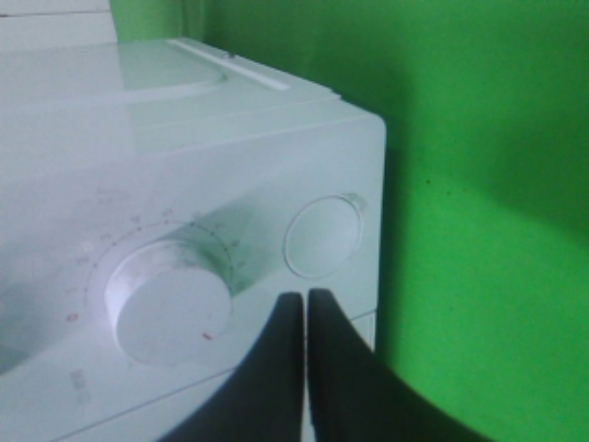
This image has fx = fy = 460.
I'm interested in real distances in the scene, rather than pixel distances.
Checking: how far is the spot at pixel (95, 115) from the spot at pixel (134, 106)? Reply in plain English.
From the spot at pixel (95, 115) to the spot at pixel (134, 106) it is 1.7 cm.
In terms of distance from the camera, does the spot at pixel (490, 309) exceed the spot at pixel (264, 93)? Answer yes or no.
No.
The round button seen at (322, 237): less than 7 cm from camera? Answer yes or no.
No.
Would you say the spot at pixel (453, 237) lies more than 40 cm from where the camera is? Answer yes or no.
No.
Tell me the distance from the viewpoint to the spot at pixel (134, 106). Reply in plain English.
In camera coordinates, the spot at pixel (134, 106) has a depth of 18.1 cm.
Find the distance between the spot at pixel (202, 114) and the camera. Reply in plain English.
The scene depth at the spot at pixel (202, 114) is 17.4 cm.
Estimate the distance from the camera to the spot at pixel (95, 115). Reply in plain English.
Measured from the camera, the spot at pixel (95, 115) is 16.9 cm away.
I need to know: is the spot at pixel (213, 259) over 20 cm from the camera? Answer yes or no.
No.
